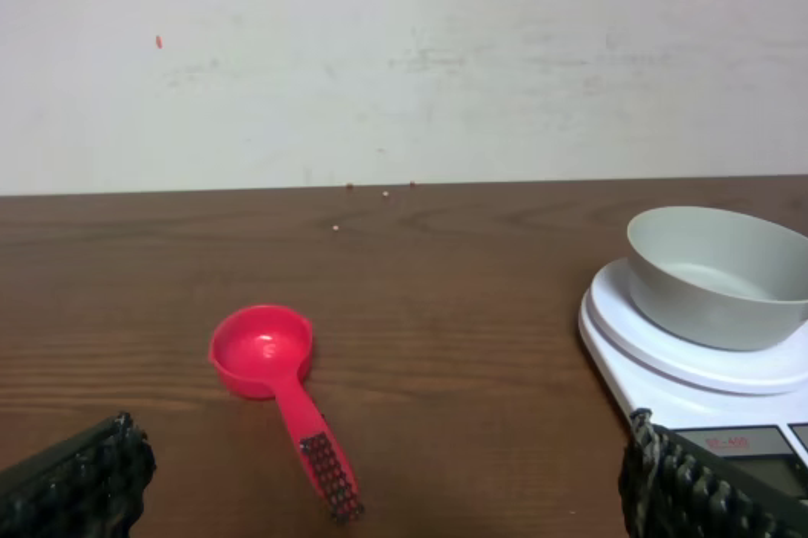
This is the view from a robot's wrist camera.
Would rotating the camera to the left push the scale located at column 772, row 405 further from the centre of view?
yes
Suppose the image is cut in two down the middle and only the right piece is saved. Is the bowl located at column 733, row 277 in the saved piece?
yes
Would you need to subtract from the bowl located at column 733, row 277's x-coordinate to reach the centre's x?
yes
